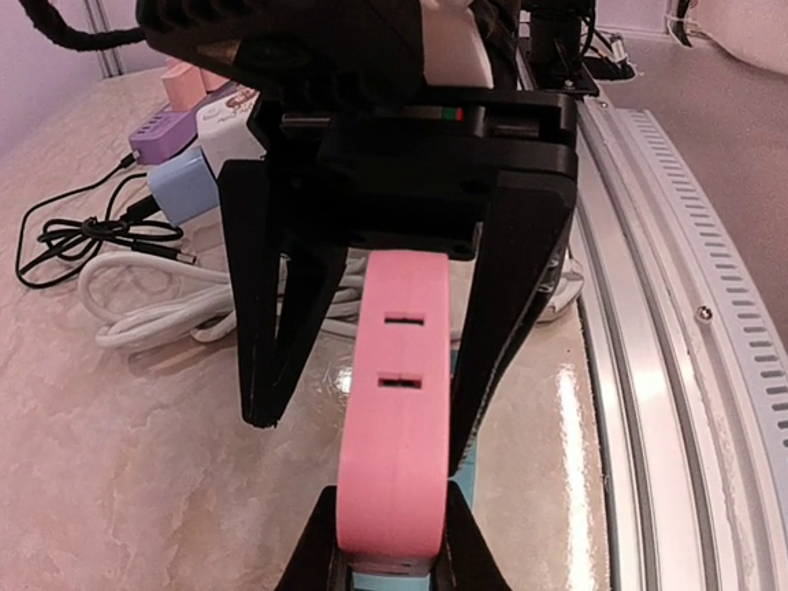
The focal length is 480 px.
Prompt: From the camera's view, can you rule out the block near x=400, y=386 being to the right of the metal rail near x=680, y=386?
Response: yes

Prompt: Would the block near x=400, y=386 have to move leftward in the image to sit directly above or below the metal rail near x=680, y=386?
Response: no

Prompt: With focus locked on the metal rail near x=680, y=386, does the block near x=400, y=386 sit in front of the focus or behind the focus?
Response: in front of the focus

